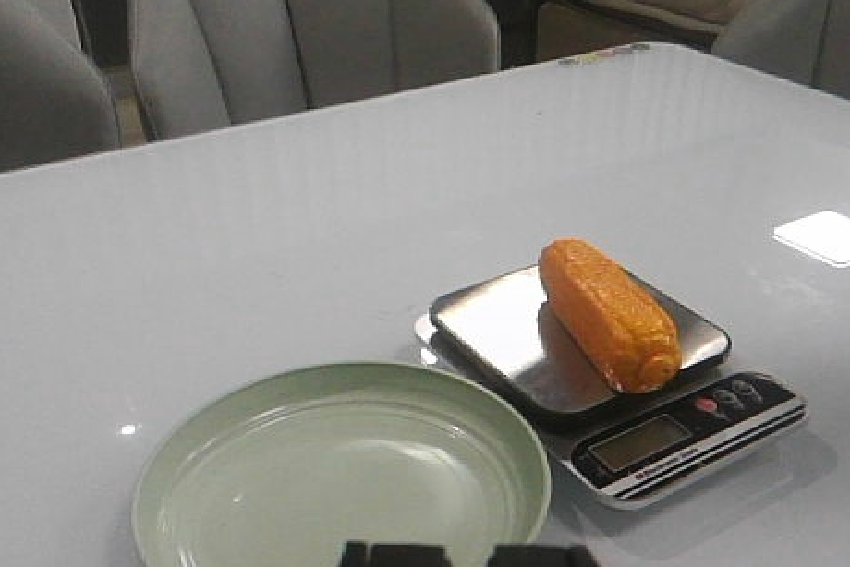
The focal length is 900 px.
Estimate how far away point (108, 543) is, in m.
0.443
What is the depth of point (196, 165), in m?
0.826
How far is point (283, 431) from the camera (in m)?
0.495
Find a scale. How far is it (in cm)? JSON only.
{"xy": [638, 447], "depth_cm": 46.4}
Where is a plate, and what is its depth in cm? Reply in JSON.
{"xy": [309, 460], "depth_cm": 48.0}
